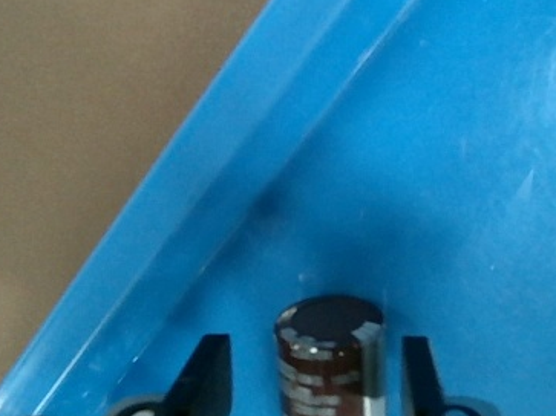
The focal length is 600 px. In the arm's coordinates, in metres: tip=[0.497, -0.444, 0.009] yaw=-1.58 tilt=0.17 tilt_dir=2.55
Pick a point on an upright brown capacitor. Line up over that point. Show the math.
Upright brown capacitor: pixel (330, 395)
Spot straight below the gripper: (313, 388)
Offset right in the picture ≈ 0.007 m
Offset up in the picture ≈ 0.009 m
Picture right, in the arm's axes = (cos(yaw), sin(yaw)) = (cos(-1.58), sin(-1.58)) = (-0.009, -1.000)
Picture up, in the arm's axes = (-sin(yaw), cos(yaw)) = (1.000, -0.009)
Move = offset right × picture right + offset up × picture up = 0.007 × (-0.009, -1.000) + 0.009 × (1.000, -0.009) = (0.009, -0.007) m
Goal = tip + move = (0.497, -0.444) + (0.009, -0.007) = (0.506, -0.451) m
Length of the move = √(0.009² + (-0.007)²) = 0.011 m
Lined up before the move (within 0.02 m)? 0.011 < 0.02, so yes
